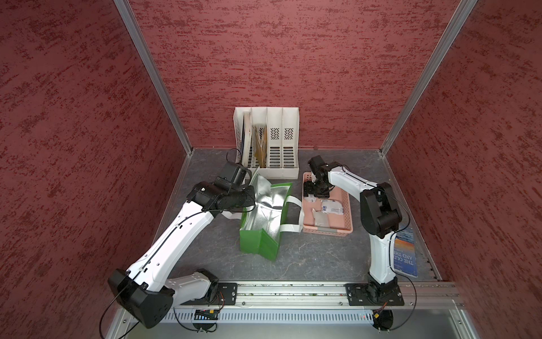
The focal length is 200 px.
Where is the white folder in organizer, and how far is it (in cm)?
(247, 142), 100.0 cm
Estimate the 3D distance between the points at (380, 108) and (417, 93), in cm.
16.0
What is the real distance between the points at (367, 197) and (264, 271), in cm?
51.2
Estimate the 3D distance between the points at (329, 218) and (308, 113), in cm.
54.1
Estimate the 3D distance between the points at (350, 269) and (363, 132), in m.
0.731
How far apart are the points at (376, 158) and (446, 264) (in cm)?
59.4
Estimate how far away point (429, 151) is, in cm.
90.8
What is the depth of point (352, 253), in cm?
86.2
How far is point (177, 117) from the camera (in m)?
1.085
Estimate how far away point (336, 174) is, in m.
0.698
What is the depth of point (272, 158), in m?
1.183
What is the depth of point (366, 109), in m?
1.061
